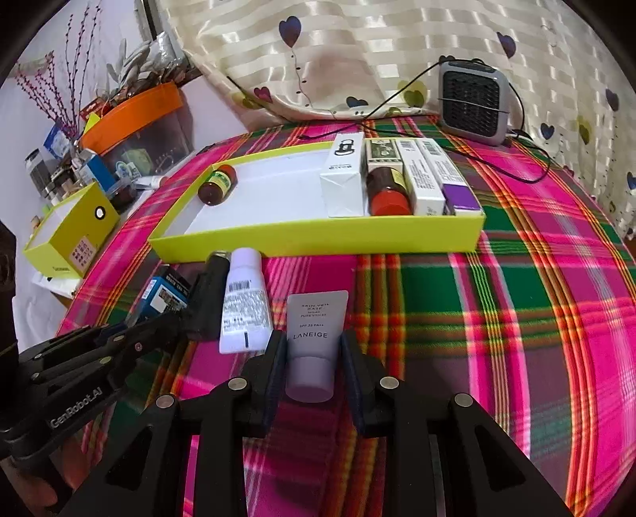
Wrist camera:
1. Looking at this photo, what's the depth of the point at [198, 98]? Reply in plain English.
In this image, the depth of the point at [198, 98] is roughly 17.5 inches.
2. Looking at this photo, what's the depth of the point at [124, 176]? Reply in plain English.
The camera sees the point at [124, 176] at a depth of 17.0 inches.
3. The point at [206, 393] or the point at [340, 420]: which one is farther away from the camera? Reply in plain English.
Of the two, the point at [206, 393] and the point at [340, 420], the farther is the point at [206, 393].
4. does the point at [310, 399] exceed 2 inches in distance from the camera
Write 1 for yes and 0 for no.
1
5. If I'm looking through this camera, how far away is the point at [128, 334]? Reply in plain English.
The distance between the lens and the point at [128, 334] is 4.1 inches.
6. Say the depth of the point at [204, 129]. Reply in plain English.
Relative to the camera, the point at [204, 129] sits at a depth of 20.3 inches.
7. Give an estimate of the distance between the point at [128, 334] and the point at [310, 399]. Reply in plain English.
The segment joining the point at [128, 334] and the point at [310, 399] has a length of 4.2 inches.
